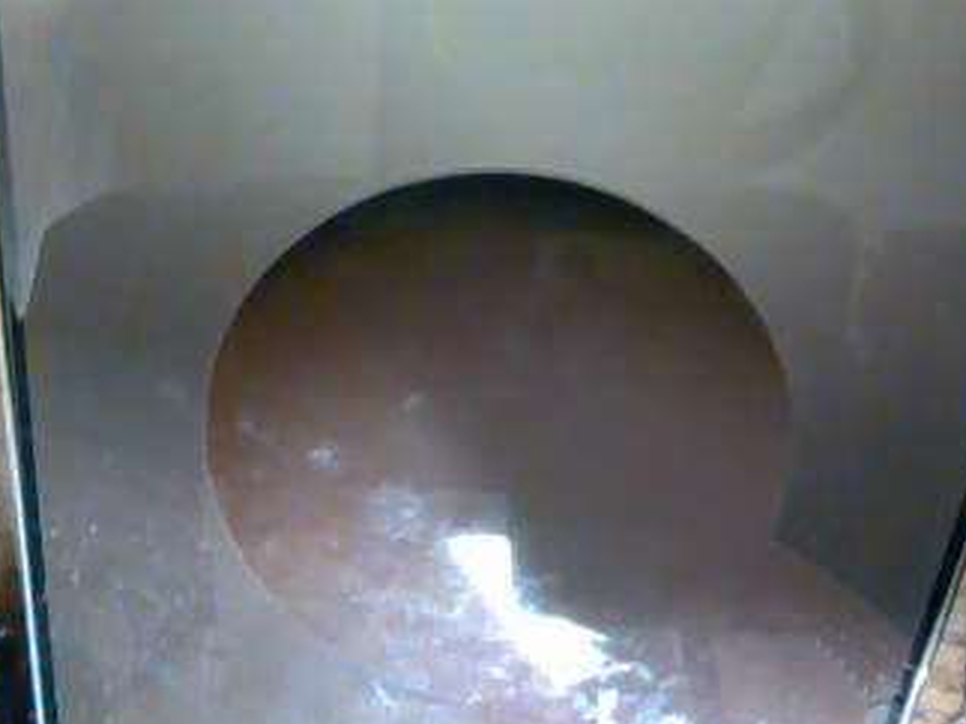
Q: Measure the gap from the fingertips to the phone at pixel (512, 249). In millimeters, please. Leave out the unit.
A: 47
